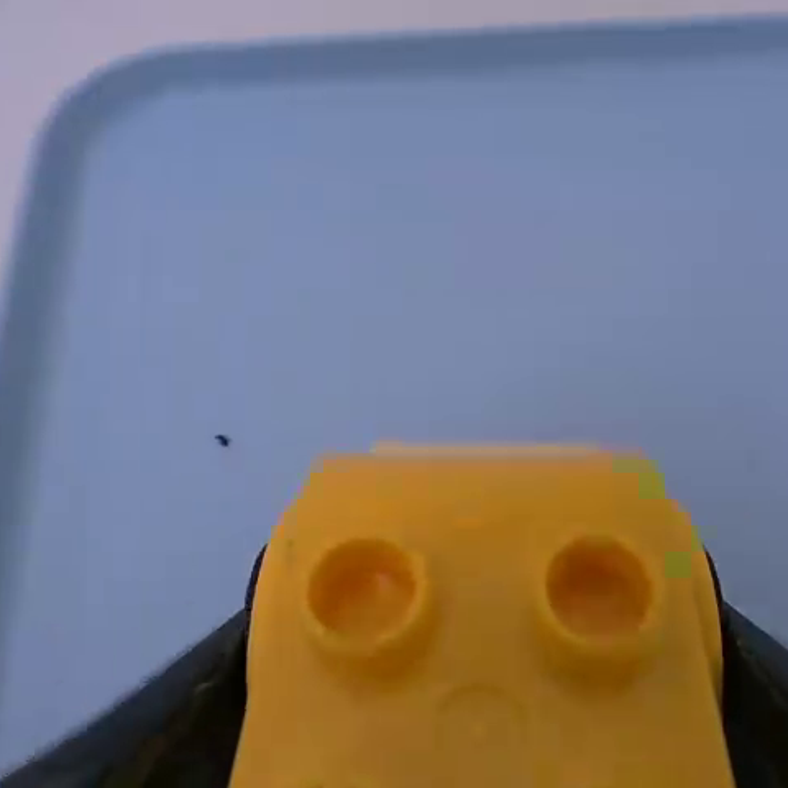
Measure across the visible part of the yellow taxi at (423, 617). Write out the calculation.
Physical size ≈ 5.5 cm
Endpoints: (250, 617), (718, 617)
Size in pixels = 718 - 250 = 468 px
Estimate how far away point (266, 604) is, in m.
0.074
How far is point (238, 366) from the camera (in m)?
0.149
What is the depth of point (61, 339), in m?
0.150
